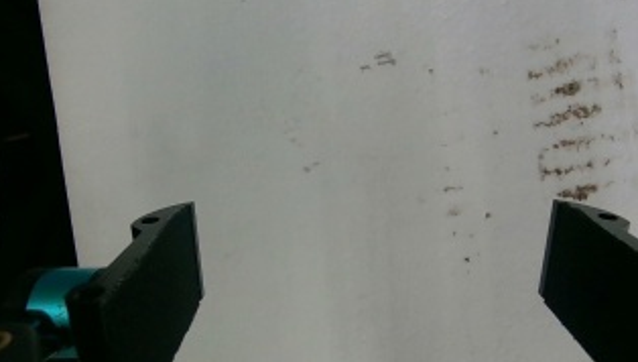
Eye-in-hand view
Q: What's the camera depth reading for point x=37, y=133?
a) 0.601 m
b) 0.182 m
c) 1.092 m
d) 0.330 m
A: d
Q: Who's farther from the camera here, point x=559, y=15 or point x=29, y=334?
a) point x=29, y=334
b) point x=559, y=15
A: b
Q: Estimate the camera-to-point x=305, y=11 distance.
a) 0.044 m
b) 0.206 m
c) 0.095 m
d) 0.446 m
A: b
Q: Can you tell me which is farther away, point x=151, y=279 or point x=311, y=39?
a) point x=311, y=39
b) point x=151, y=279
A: a
